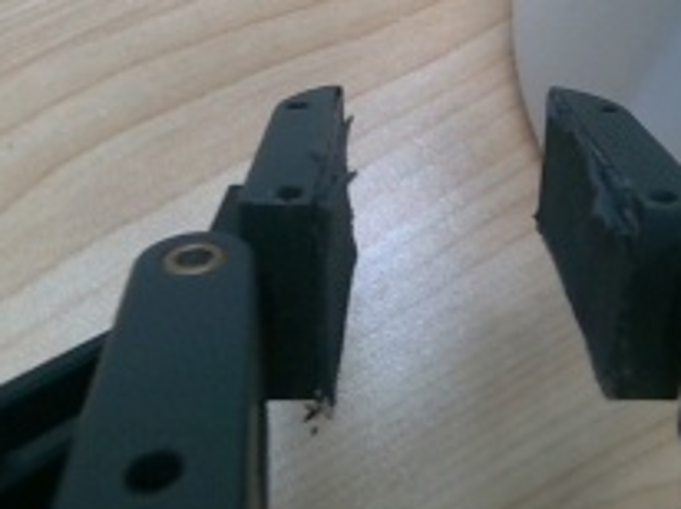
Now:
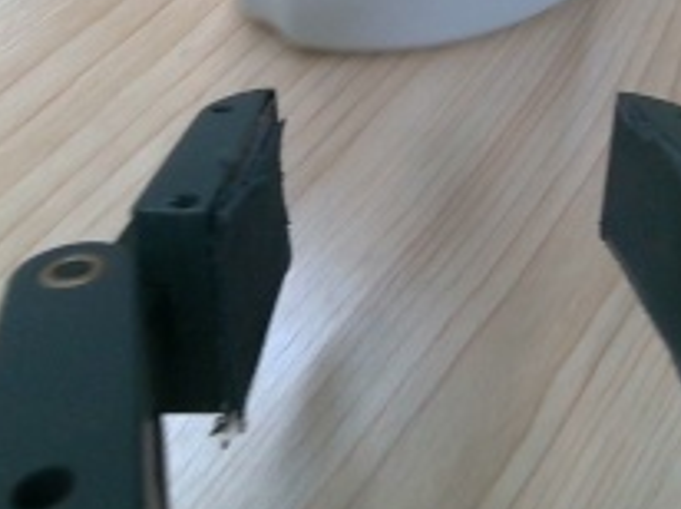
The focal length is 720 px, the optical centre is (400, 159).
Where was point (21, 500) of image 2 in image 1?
on the gripper
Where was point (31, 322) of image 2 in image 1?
on the gripper
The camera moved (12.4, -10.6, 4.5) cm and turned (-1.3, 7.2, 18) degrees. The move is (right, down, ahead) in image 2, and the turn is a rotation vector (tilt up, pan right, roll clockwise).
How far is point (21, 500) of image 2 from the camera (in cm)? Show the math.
In image 1: it moves with the camera, so can't triangulate
Depth by eye ≈ 5.1 cm
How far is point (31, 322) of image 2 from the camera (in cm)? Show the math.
In image 1: it moves with the camera, so can't triangulate
Depth by eye ≈ 6.6 cm
